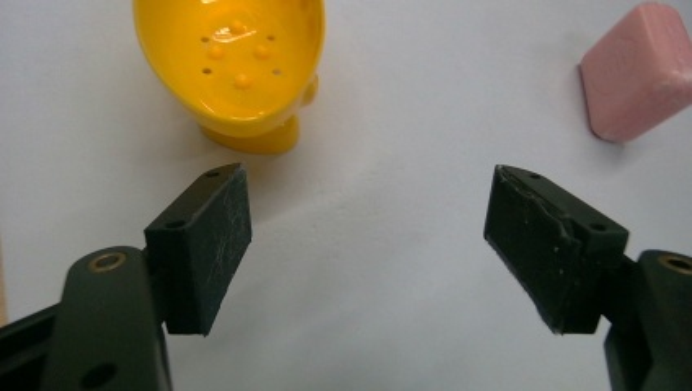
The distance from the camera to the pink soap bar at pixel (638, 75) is 203 mm.
